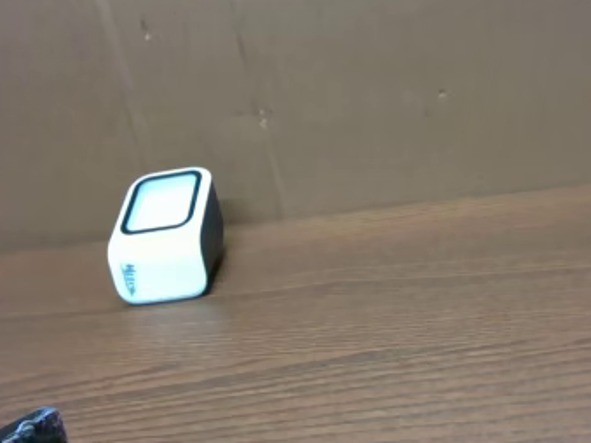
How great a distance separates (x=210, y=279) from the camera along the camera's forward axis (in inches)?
22.18

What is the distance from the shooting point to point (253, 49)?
1.957 ft

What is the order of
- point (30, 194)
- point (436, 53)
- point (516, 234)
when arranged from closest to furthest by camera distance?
1. point (516, 234)
2. point (436, 53)
3. point (30, 194)

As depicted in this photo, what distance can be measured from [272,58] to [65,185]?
31.1cm

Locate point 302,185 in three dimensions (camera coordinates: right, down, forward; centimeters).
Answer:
(0.9, -4.0, 64.9)

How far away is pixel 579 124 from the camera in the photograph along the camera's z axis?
21.97 inches

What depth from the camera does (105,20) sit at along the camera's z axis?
0.615m

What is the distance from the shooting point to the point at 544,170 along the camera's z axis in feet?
1.914

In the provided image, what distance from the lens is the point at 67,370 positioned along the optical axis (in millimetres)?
470

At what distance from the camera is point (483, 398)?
0.341 meters

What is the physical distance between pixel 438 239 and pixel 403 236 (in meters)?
0.038

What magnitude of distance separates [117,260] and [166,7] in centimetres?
26.6

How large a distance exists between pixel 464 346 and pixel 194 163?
1.290ft

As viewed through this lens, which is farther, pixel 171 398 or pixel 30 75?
pixel 30 75

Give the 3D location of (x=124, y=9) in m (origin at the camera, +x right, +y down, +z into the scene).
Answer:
(-0.176, -0.220, 0.605)

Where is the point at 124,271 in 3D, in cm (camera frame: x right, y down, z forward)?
(-15.5, 4.6, 53.1)

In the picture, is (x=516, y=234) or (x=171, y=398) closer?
(x=171, y=398)

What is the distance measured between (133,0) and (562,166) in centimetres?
47.9

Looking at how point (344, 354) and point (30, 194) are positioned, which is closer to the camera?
point (344, 354)

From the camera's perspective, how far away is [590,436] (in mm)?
296

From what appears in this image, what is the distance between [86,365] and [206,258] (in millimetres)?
135

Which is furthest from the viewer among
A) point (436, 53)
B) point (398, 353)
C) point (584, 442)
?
point (436, 53)

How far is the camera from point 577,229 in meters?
0.501
